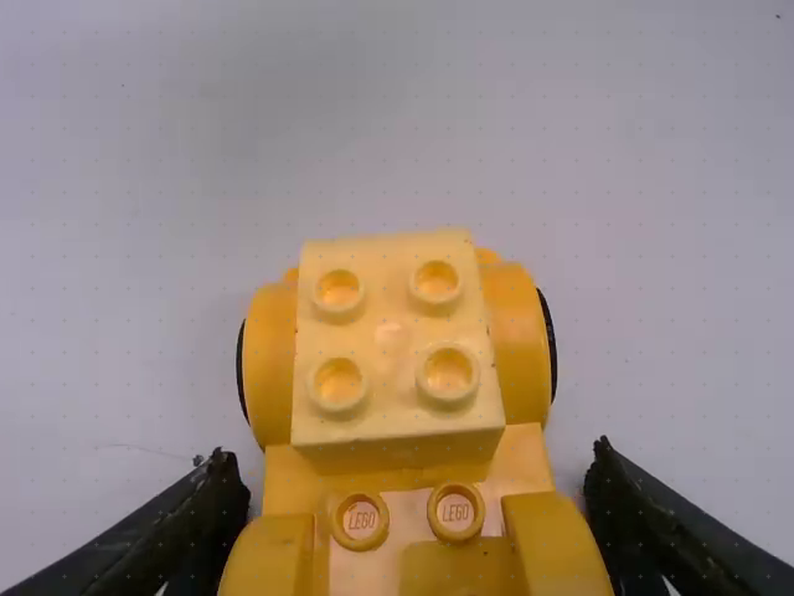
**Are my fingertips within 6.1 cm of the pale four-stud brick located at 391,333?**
yep

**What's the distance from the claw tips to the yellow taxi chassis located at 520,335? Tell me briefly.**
About 3.5 cm straight-line.

